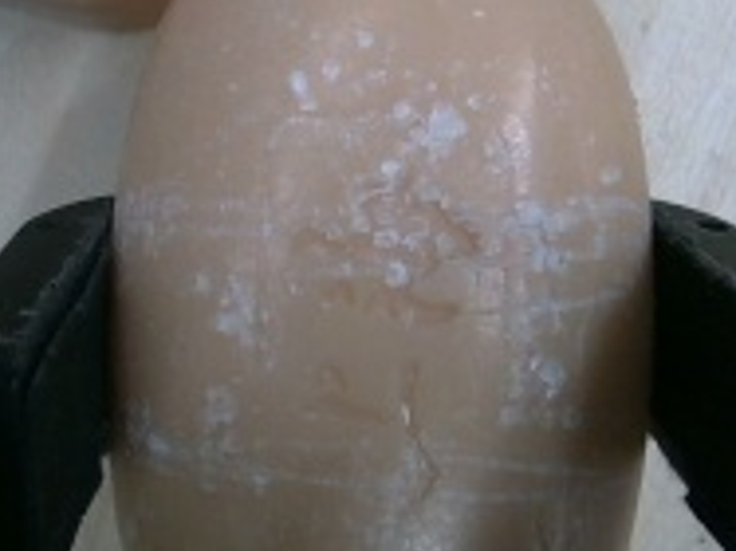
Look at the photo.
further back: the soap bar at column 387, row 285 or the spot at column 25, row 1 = The spot at column 25, row 1.
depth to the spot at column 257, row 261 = 8 centimeters.
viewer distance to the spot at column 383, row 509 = 8 centimeters.
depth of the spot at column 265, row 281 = 8 centimeters.
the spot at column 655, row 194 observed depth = 14 centimeters.
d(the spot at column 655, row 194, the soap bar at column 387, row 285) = 8 centimeters.
